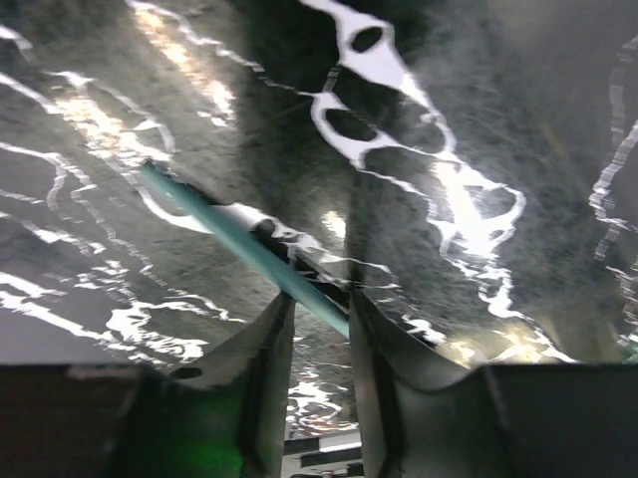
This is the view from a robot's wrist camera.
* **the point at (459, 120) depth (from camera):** 0.091 meters
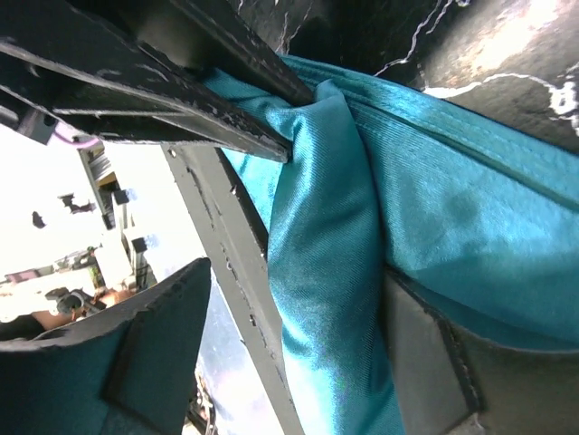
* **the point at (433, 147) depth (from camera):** 0.108 meters
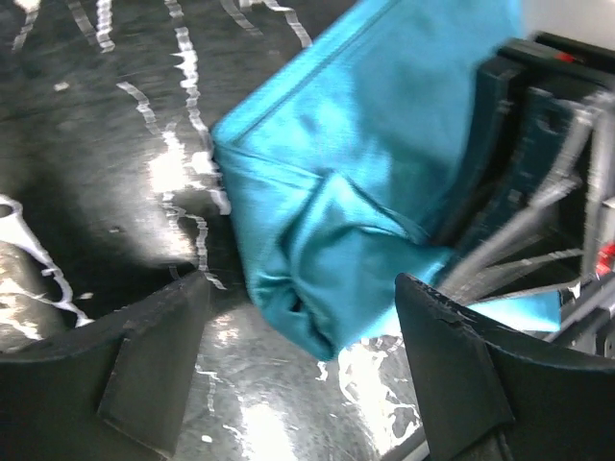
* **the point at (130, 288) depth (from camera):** 0.140 meters
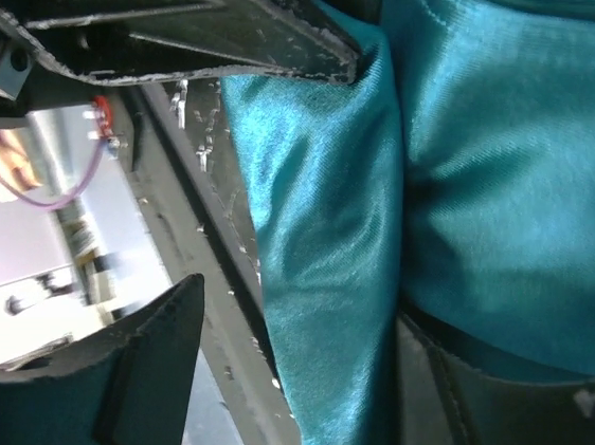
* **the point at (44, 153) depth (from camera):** 0.807 meters
